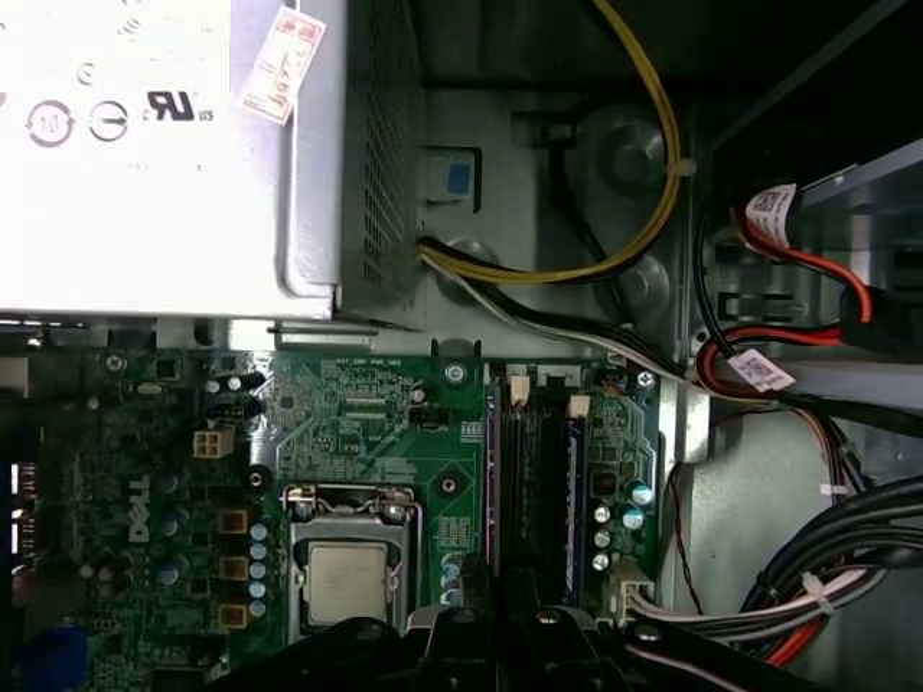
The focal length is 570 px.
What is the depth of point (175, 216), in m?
0.078
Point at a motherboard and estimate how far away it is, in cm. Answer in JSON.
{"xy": [238, 503], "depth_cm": 21.8}
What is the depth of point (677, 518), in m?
0.226
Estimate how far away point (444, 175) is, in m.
0.228
